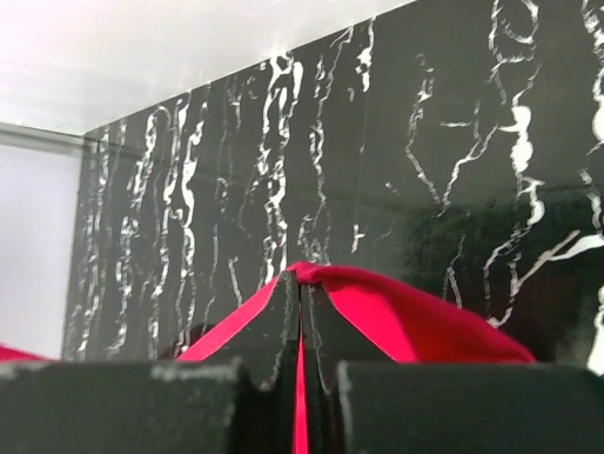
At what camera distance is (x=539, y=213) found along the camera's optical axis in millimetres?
190

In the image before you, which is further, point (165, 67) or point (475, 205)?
point (165, 67)

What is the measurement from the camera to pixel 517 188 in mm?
197

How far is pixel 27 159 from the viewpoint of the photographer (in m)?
0.715

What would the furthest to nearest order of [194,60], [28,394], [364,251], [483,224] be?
[194,60] → [364,251] → [483,224] → [28,394]

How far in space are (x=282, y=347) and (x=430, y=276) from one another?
0.154m

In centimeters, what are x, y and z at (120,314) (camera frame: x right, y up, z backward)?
(-21.2, -10.2, -53.7)

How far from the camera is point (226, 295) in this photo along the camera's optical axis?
0.367 metres

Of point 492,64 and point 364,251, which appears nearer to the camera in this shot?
point 492,64

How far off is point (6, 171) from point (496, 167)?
0.733 metres

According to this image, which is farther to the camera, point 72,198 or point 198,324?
point 72,198

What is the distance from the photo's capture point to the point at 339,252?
27.6 cm

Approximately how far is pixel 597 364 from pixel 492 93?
12.2cm

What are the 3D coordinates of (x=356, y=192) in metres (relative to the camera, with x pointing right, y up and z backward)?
(0.032, 0.020, -0.269)

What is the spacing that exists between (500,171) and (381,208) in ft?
0.227

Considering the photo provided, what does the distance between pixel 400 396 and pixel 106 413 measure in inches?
0.81

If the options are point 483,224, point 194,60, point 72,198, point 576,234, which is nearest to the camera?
point 576,234

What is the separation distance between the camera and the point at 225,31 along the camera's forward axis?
1.020ft

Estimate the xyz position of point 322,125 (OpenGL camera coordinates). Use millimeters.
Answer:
(13, 66, -297)

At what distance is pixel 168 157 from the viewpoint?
47.2 cm

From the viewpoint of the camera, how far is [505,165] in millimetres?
202

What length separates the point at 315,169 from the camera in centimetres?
29.9

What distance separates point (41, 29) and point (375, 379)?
390 mm
